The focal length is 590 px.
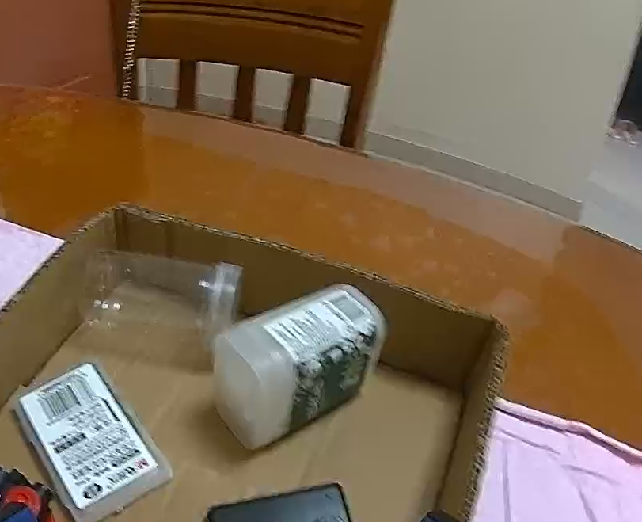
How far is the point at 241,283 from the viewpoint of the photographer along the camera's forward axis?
331 millimetres

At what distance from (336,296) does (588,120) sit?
188.4 cm

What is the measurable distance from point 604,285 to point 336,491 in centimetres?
34.5

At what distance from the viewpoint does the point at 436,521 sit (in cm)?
12.0

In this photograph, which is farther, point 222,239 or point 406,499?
point 222,239

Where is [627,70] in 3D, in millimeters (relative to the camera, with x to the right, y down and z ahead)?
(1024, -668, 1704)

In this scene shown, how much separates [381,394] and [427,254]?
0.167 metres

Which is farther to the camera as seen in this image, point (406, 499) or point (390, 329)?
point (390, 329)

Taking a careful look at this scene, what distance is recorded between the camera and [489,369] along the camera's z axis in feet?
0.974

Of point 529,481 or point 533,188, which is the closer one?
point 529,481

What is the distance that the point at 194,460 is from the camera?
0.948 feet

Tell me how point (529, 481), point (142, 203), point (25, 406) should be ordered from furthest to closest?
point (142, 203), point (529, 481), point (25, 406)

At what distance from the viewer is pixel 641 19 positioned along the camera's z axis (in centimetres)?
157.9

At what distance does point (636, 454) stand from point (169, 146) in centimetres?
48.4

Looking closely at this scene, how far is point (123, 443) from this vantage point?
0.271 m

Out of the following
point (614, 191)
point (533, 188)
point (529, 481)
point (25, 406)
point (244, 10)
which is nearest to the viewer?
point (25, 406)

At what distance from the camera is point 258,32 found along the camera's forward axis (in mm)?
773

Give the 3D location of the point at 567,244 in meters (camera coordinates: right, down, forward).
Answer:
(0.235, -0.024, 0.528)

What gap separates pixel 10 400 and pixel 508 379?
318 mm

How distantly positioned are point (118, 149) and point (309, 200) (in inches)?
7.83

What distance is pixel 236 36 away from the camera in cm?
78.1

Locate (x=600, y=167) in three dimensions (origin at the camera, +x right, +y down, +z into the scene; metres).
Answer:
(1.294, -0.477, 2.496)

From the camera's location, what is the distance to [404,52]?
193.5 cm
